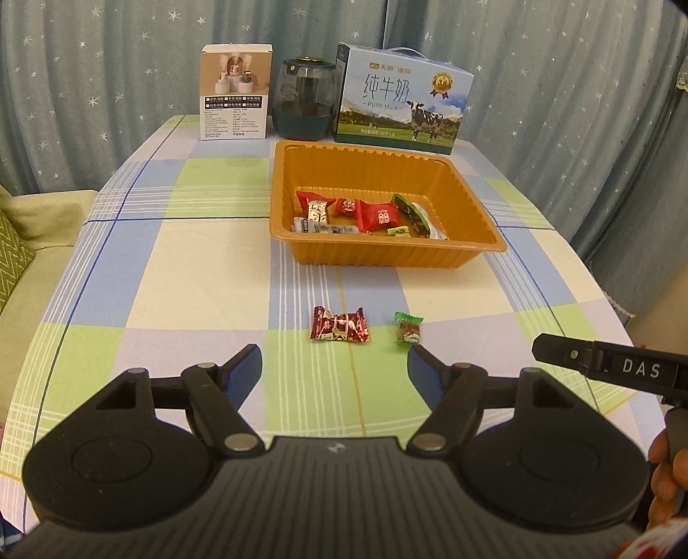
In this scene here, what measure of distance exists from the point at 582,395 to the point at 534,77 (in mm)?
885

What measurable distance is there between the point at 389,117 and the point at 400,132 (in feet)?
0.139

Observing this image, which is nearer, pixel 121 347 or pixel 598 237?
pixel 121 347

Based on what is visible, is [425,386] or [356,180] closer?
[425,386]

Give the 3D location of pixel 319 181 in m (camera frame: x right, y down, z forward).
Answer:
(-0.024, -0.134, 0.466)

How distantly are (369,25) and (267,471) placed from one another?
31.17 inches

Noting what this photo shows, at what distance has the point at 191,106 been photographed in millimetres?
703

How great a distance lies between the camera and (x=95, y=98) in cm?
58.7

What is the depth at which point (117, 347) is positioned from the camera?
248mm

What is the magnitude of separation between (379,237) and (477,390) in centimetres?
24.6

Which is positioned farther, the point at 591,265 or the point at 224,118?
the point at 591,265

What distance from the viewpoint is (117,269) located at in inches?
12.26

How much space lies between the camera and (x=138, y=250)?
1.106ft

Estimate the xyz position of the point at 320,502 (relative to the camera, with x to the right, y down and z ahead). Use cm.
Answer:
(-0.3, 3.9, 4.4)

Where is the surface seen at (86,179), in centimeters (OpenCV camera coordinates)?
(-80.8, -29.9, 77.6)

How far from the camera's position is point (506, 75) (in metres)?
0.707

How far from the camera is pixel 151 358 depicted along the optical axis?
0.820ft

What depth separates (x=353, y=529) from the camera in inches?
1.50

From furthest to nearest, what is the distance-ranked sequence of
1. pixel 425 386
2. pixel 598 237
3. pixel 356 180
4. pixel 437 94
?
pixel 598 237, pixel 437 94, pixel 356 180, pixel 425 386

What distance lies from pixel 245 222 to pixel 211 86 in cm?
31.4

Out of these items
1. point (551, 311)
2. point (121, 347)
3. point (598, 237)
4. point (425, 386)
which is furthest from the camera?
point (598, 237)

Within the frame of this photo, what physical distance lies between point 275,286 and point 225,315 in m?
0.064

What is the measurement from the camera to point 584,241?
117.7cm
